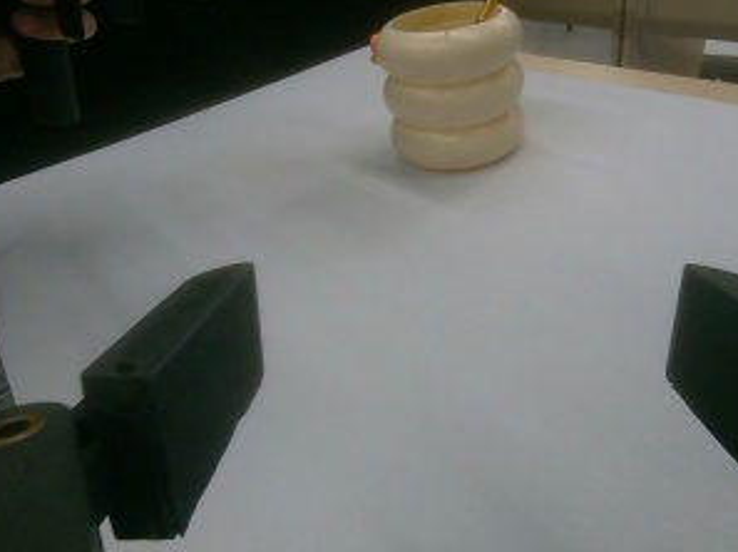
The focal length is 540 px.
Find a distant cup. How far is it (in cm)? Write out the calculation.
Location: (455, 88)
Opposite edges: (383, 90), (519, 83)
Span in the image = sqrt((519 - 383)^2 + (90 - 83)^2) = 136 px
Physical span ≈ 9.7 cm
Depth = focal length * physical span / span in the image = 540 * 9.7 / 136 = 38.5 cm
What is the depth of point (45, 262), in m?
0.378
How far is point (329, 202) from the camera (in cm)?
38.9
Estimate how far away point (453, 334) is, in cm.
26.7
